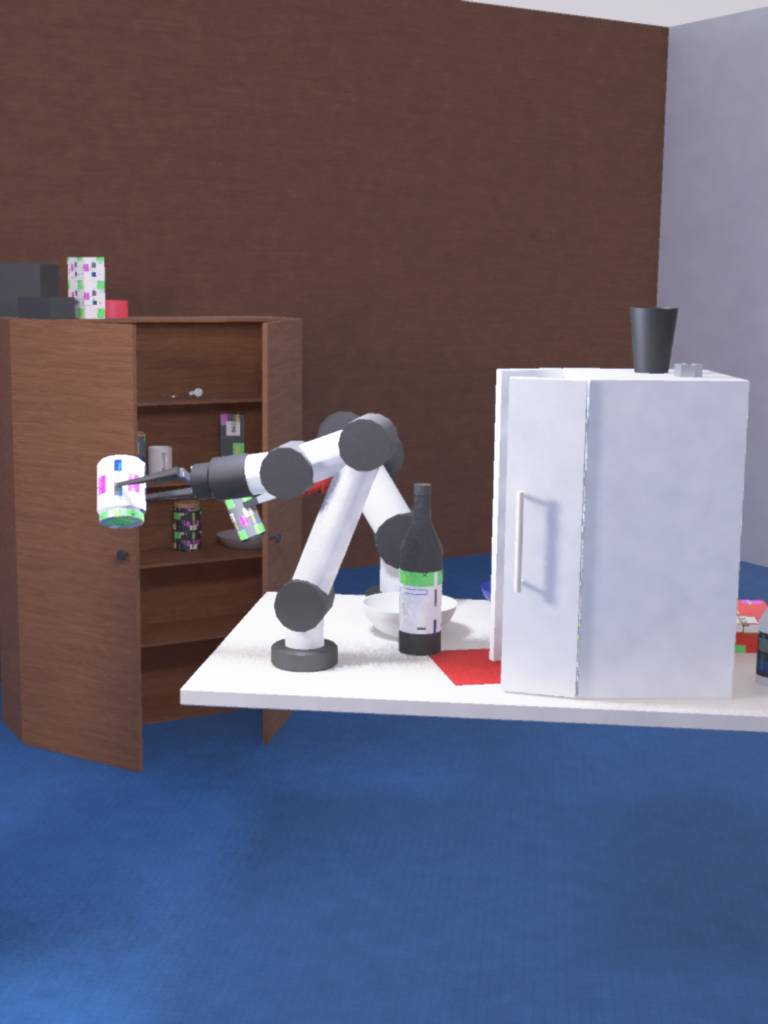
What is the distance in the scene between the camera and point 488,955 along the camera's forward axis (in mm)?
2761

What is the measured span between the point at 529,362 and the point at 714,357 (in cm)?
88.0

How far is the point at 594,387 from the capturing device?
2.186 meters

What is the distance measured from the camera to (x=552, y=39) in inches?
255.80

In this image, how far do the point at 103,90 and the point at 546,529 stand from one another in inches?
153.41

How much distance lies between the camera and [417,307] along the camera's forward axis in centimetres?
634.9

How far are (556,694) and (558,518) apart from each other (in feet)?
0.938

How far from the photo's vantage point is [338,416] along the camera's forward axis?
277.4cm

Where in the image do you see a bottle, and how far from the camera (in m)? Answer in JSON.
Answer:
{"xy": [420, 581], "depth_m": 2.483}

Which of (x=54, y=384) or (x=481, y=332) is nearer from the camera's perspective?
(x=54, y=384)

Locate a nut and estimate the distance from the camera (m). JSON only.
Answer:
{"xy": [688, 370], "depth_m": 2.258}

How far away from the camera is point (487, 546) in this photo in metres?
6.742

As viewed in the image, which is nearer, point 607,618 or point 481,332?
point 607,618

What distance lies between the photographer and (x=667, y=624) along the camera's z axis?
2.253 m

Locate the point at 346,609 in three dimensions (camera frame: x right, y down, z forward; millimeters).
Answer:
(-76, 196, 2852)

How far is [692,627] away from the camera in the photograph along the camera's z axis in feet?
7.398

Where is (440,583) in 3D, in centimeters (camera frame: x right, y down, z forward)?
(10.0, 12.7, 250.6)

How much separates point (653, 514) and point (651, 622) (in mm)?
174

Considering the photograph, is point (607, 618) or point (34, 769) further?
point (34, 769)
